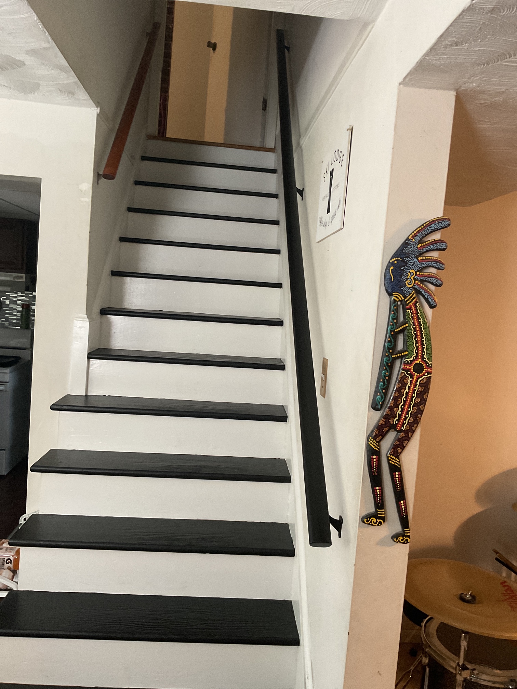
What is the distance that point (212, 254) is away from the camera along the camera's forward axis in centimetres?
275

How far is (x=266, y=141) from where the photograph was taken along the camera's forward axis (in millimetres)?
4141

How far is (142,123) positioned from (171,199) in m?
0.74

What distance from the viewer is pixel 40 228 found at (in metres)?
2.18

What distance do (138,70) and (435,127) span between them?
7.25 feet

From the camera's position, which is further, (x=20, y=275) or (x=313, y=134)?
(x=20, y=275)

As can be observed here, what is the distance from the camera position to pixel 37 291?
85.5 inches

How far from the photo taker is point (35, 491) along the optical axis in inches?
87.8

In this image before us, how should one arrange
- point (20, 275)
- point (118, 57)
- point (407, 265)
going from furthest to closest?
point (20, 275), point (118, 57), point (407, 265)

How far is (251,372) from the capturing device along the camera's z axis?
7.48 feet

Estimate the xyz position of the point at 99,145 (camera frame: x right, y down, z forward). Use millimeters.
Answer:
(-720, -904, 2217)

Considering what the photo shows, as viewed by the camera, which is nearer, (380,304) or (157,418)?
(380,304)

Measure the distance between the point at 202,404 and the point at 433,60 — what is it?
1575mm

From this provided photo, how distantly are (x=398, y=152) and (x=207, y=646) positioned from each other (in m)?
1.63

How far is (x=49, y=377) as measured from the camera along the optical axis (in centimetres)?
222

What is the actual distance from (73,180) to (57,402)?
3.18ft

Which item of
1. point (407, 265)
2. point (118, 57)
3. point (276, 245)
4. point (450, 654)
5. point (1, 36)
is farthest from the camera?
point (276, 245)

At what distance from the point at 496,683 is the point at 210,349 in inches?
70.3

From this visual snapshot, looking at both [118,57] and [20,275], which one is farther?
[20,275]

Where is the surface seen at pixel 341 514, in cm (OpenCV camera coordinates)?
(23, 48, 138)

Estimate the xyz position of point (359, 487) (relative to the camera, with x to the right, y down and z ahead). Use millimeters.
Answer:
(254, 361, 1229)

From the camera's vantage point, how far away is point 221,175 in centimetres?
323

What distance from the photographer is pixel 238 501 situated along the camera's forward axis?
6.37 feet
